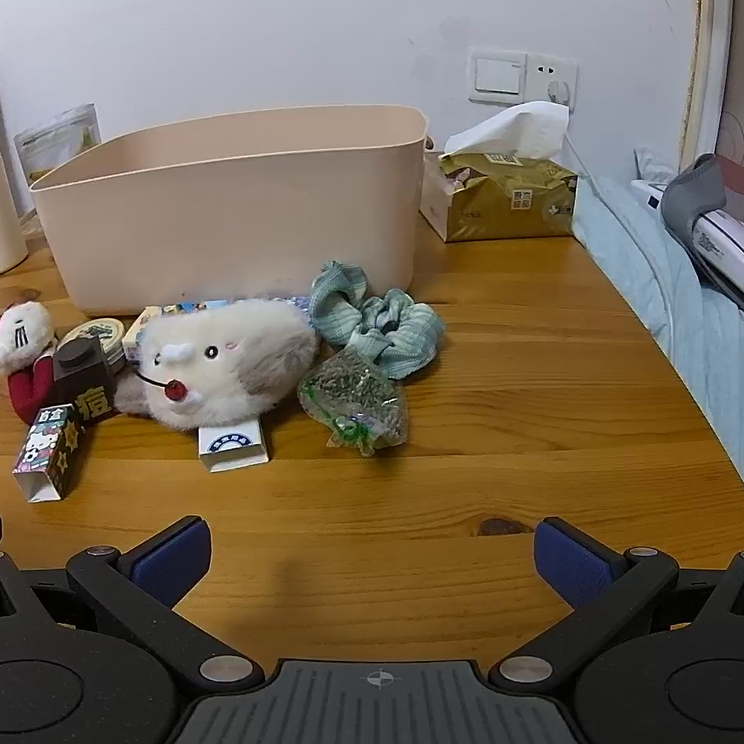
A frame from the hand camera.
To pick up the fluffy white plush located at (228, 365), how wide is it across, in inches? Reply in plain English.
The fluffy white plush located at (228, 365) measures 2.3in across.
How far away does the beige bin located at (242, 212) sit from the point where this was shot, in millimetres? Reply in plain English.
Seen from the camera, the beige bin located at (242, 212) lies at a depth of 289mm.
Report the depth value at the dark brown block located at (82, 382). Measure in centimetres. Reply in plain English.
The distance between the lens and the dark brown block located at (82, 382) is 25.3cm.
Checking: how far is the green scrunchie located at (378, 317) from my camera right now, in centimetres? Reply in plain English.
The camera is separated from the green scrunchie located at (378, 317) by 31.3cm.
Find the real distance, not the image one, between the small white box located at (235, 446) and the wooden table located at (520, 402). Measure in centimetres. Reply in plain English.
Going straight from the small white box located at (235, 446) to the wooden table located at (520, 402) covers 15.7cm.
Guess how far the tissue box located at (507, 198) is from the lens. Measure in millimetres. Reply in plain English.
The range from the camera to the tissue box located at (507, 198) is 419mm.
